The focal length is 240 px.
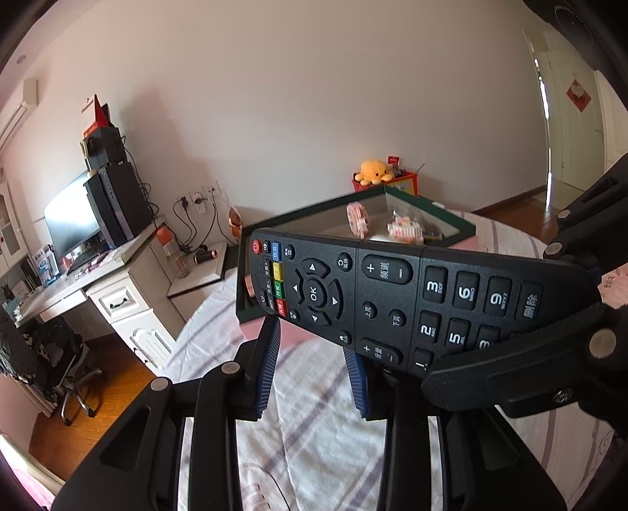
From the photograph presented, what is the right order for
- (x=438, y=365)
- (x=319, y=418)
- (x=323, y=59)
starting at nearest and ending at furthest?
(x=438, y=365) < (x=319, y=418) < (x=323, y=59)

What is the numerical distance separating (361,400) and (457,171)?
193.1 centimetres

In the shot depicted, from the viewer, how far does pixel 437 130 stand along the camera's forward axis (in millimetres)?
1324

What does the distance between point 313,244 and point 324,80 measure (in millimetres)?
1395

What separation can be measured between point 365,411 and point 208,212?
4.432 feet

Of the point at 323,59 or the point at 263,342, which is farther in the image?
the point at 323,59

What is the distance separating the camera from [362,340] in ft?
0.255

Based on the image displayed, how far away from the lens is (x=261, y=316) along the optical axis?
0.217 metres

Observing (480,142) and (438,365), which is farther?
(480,142)

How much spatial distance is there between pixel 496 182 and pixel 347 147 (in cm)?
151.0

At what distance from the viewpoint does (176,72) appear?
86.7cm

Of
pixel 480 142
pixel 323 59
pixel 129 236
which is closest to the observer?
pixel 129 236

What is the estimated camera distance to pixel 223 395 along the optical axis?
0.208ft

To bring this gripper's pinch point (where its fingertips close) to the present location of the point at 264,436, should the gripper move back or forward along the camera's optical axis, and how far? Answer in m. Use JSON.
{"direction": "forward", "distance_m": 0.021}

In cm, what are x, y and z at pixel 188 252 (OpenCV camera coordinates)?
(-69.2, -3.5, 127.8)

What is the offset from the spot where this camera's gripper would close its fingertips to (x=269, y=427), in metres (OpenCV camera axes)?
(-0.031, 0.101, 0.028)

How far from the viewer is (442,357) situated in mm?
56

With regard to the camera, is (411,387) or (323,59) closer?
(411,387)

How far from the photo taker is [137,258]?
33.09 inches

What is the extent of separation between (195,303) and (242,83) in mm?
1157

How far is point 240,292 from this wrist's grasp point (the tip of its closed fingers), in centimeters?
13.8

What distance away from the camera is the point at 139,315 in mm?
837

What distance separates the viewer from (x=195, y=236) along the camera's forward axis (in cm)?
128.4

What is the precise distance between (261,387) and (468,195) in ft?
6.873

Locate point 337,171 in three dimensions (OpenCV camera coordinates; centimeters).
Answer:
(16.9, -50.5, 132.7)

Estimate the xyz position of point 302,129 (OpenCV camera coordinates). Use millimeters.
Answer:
(-32, -704, 1183)

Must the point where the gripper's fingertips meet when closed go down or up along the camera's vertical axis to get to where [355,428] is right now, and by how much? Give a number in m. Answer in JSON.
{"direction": "down", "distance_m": 0.091}
